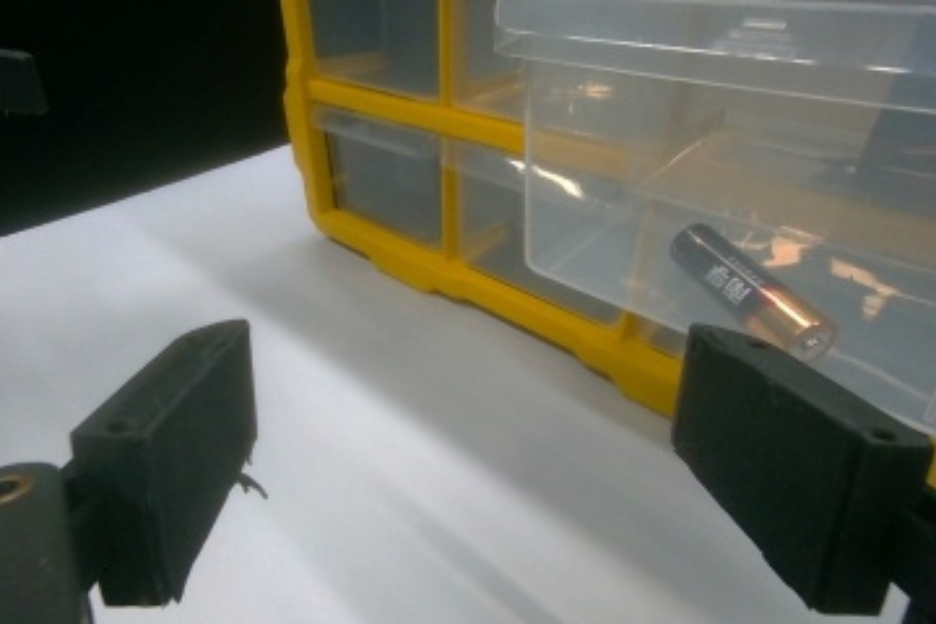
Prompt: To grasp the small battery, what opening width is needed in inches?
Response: around 0.4 inches

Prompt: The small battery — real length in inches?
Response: around 1.6 inches

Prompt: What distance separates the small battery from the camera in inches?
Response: around 5.0 inches

